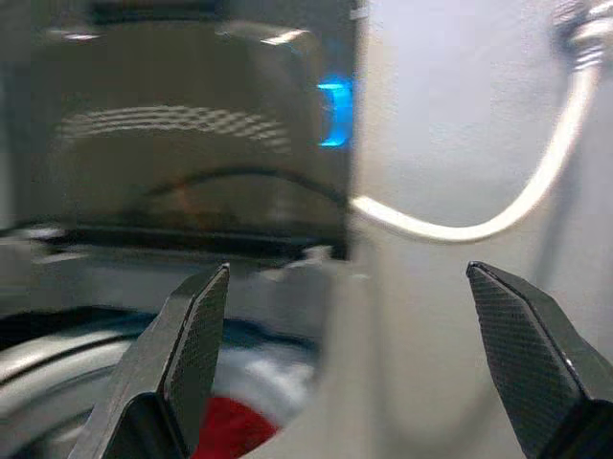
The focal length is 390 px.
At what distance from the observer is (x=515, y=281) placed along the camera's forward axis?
0.094 m

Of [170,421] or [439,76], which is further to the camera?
[439,76]

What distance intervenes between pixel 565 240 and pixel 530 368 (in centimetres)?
57.5

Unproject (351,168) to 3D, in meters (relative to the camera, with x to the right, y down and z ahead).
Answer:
(0.051, -0.063, 0.413)

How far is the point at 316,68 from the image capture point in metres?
0.395

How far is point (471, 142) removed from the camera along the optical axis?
0.540 m

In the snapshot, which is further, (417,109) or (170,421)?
(417,109)

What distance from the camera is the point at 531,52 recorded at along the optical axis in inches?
19.71

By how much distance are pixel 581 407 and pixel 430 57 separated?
21.46 inches

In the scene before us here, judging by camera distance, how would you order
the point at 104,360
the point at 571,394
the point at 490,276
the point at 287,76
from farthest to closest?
the point at 104,360 → the point at 287,76 → the point at 490,276 → the point at 571,394

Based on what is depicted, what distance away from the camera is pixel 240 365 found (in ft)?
1.516

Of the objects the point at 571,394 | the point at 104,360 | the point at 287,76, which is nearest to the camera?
the point at 571,394

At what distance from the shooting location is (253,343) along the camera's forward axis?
0.450 metres

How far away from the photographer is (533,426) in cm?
8.0

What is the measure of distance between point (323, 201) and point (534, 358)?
357 mm

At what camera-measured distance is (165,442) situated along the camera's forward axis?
7.0cm

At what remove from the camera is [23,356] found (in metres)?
0.464

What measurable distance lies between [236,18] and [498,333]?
0.403 meters

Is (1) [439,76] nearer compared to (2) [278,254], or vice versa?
(2) [278,254]

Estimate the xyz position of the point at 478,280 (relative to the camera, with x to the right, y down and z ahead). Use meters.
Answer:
(0.049, 0.015, 0.108)

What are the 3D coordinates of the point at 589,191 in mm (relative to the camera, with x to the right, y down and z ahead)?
(396, -51, 532)

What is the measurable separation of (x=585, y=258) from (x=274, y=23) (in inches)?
20.71

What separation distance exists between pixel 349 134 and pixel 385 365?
388 mm
